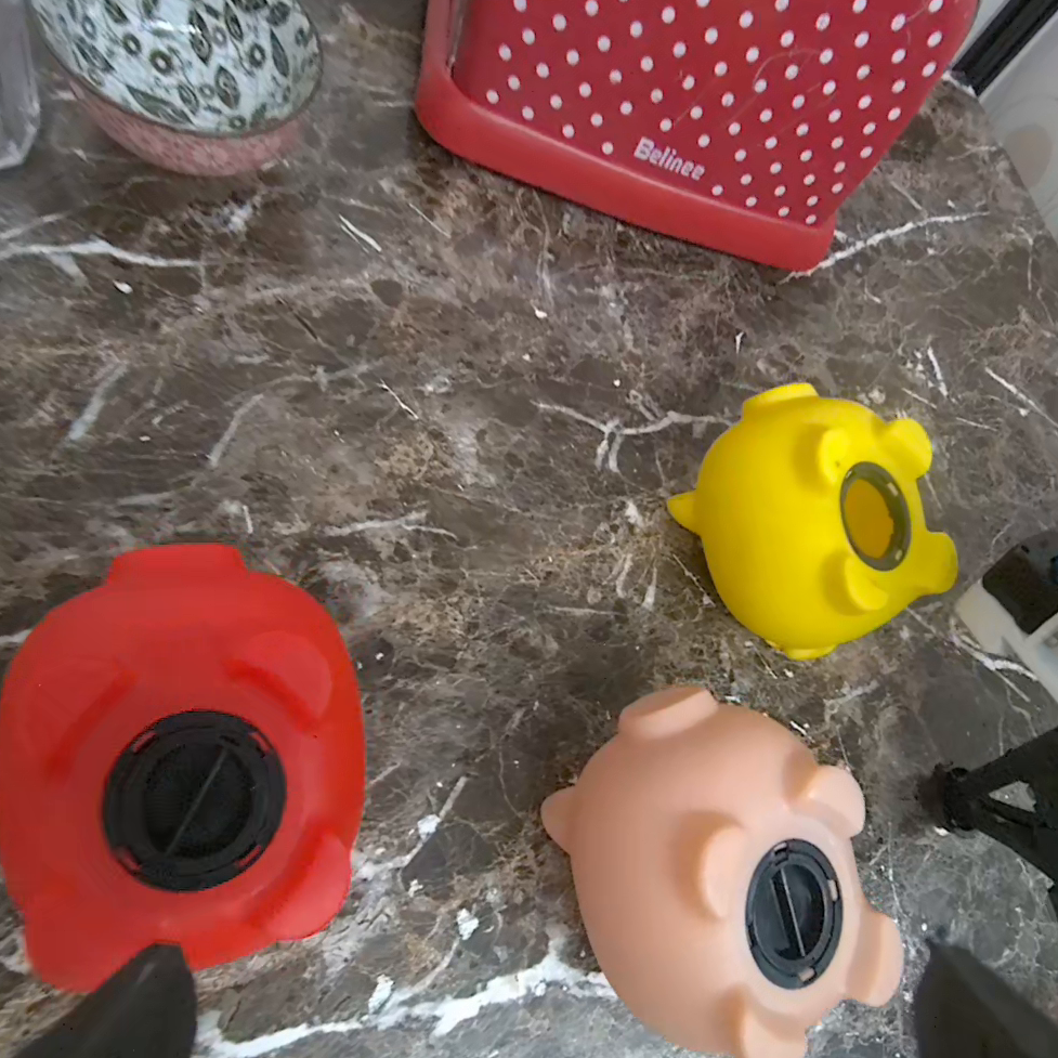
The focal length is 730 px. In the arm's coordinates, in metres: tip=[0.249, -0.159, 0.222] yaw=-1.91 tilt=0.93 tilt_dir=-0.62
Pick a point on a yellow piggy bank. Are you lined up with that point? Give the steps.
Yellow piggy bank: pixel (804, 509)
Going straight down, the gripper lands at: (357, 941)
Offset right in the picture ≈ 0.158 m
Offset up in the picture ≈ 0.156 m
Picture right, in the arm's axes = (cos(yaw), sin(yaw)) = (cos(-1.91), sin(-1.91)) = (-0.333, -0.943)
Picture up, in the arm's axes = (-sin(yaw), cos(yaw)) = (0.943, -0.333)
Move = offset right × picture right + offset up × picture up = 0.158 × (-0.333, -0.943) + 0.156 × (0.943, -0.333) = (0.094, -0.201) m
New position = tip + move = (0.249, -0.159) + (0.094, -0.201) = (0.343, -0.360) m
Distance to move = √(0.094² + (-0.201)²) = 0.222 m
Lined up (within 0.02 m)? 0.222 ≥ 0.02, so no
